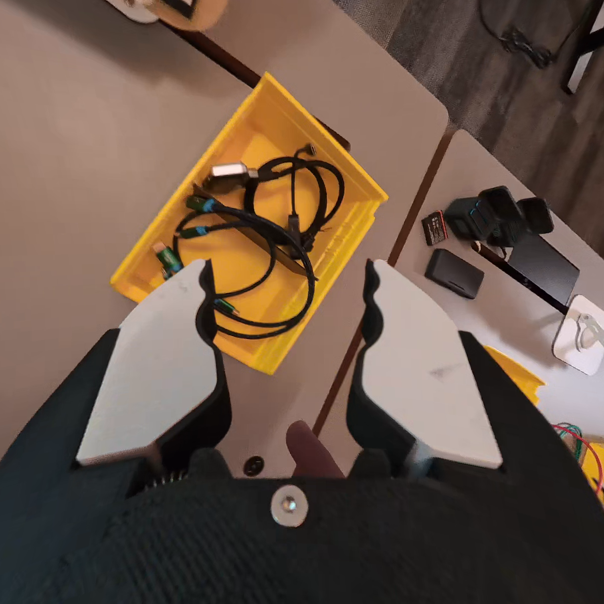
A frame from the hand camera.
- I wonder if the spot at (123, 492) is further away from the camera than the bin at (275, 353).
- Nope
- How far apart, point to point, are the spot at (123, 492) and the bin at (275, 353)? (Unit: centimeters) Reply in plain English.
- Measured point to point, the spot at (123, 492) and the bin at (275, 353) are 36.2 cm apart.
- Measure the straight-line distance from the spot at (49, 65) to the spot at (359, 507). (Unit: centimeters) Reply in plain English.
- Between the spot at (49, 65) and the spot at (359, 507), the distance is 50.2 cm.
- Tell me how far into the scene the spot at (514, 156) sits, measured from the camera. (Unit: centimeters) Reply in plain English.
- Seen from the camera, the spot at (514, 156) lies at a depth of 164.6 cm.
